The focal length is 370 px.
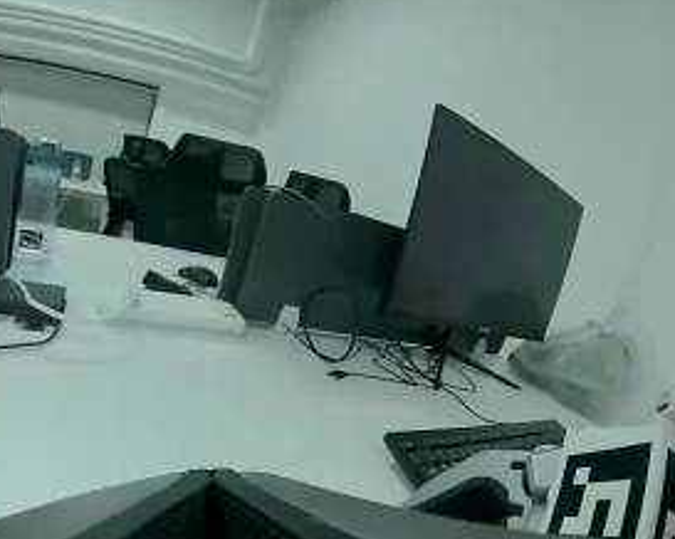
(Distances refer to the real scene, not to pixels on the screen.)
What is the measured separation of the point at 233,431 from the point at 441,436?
256mm

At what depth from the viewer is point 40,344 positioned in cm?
34.3

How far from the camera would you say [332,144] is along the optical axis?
241.6 cm

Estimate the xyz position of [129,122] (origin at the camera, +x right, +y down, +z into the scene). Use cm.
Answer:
(-180.2, -140.3, 293.1)

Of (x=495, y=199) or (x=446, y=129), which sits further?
(x=495, y=199)

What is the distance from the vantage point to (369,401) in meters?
0.56

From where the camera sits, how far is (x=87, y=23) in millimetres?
2065

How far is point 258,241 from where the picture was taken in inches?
24.77

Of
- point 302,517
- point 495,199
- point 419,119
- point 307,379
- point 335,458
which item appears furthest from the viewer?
point 419,119

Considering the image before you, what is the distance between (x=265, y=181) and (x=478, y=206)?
32.10 inches

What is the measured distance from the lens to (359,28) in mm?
2362

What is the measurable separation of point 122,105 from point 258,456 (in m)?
3.53

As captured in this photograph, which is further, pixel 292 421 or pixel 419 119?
pixel 419 119

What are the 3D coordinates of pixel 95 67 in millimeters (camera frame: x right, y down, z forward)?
(-1971, -1847, 2584)

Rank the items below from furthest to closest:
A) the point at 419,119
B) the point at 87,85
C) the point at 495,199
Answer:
the point at 87,85 → the point at 419,119 → the point at 495,199

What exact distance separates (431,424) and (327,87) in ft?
8.23

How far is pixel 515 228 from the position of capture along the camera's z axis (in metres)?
0.81

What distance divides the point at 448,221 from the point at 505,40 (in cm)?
128.0

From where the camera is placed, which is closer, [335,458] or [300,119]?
[335,458]

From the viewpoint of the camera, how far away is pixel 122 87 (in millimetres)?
2806

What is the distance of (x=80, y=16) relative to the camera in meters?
1.98

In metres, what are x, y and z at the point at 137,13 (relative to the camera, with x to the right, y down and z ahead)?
(-1.449, -2.145, 2.413)

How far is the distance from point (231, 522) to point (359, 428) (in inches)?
16.09
